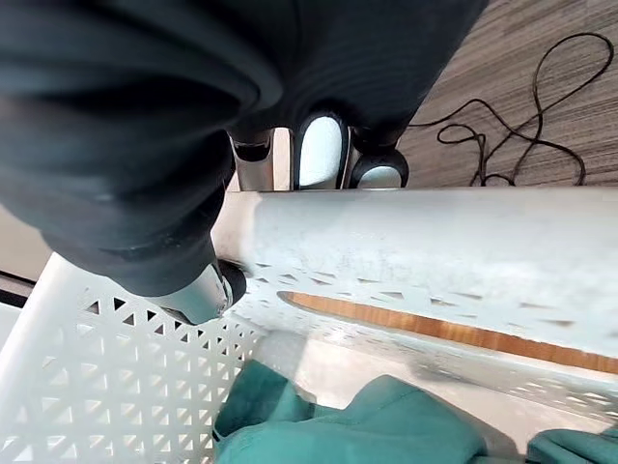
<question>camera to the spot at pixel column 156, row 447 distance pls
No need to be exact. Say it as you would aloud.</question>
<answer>Seventeen centimetres.</answer>
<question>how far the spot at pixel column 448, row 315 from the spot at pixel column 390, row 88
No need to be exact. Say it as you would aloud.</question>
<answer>Six centimetres.</answer>
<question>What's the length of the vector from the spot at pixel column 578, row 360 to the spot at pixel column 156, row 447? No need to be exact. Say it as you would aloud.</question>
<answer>Twenty-one centimetres.</answer>
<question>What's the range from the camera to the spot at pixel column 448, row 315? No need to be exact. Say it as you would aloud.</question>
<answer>Eight centimetres.</answer>
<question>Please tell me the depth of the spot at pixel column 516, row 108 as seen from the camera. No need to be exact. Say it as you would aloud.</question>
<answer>Sixty-eight centimetres.</answer>
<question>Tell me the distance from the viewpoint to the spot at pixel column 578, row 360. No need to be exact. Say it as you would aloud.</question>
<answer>Eight centimetres.</answer>
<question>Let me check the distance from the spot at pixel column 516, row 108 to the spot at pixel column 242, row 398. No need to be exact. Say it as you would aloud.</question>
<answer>Eighty-four centimetres.</answer>
